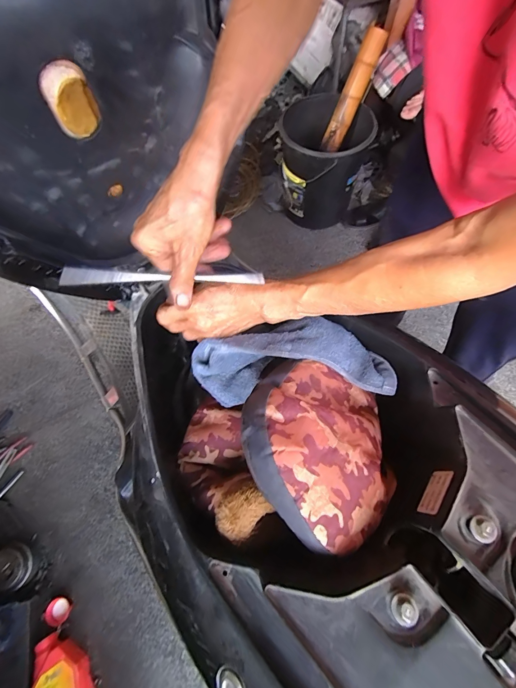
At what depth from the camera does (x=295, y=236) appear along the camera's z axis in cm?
132.5

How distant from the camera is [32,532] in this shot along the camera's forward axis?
3.092 ft

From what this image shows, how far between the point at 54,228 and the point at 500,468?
506 millimetres

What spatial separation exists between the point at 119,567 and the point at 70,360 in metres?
0.668

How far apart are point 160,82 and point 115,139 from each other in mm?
74

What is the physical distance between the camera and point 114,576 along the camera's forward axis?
0.891 m

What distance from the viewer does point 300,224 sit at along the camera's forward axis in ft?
4.310

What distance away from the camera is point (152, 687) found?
80.3cm

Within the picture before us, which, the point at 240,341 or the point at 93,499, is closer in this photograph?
the point at 240,341

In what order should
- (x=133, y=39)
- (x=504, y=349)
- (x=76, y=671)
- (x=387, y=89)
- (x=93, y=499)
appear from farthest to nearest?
1. (x=387, y=89)
2. (x=93, y=499)
3. (x=76, y=671)
4. (x=504, y=349)
5. (x=133, y=39)

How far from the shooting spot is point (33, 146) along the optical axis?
319 millimetres

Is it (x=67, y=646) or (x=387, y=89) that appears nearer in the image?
(x=67, y=646)

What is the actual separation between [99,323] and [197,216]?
2.243 feet

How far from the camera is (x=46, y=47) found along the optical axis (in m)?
0.272

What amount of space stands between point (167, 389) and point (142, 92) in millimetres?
350

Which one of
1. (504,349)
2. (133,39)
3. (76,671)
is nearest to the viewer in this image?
(133,39)

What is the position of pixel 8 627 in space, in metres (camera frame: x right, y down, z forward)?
(-0.587, 0.667, 0.785)

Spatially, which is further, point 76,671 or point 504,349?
point 76,671

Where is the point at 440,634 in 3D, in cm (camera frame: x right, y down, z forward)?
(12.2, 19.5, 22.4)

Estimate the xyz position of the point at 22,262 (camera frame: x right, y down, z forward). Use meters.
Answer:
(-0.248, -0.086, 0.352)

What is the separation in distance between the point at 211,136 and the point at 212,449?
32.1 cm

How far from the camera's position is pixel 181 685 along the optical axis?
79.6 centimetres

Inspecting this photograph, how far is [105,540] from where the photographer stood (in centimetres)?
92.9
